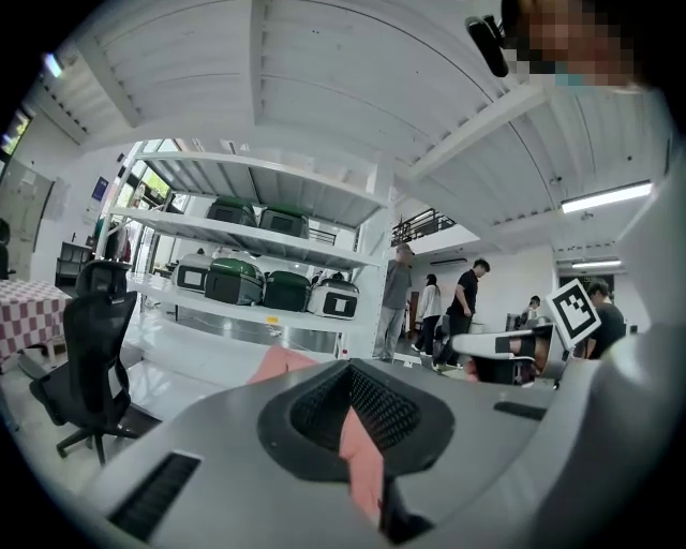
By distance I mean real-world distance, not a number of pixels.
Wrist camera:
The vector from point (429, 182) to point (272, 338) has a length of 3.3 m.
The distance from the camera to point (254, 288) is 0.9 m.
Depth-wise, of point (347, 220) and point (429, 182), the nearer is point (347, 220).
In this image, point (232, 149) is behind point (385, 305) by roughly 1.4 m.
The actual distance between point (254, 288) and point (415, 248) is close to 4.1 m.
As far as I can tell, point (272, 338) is 2.4 m from the camera.
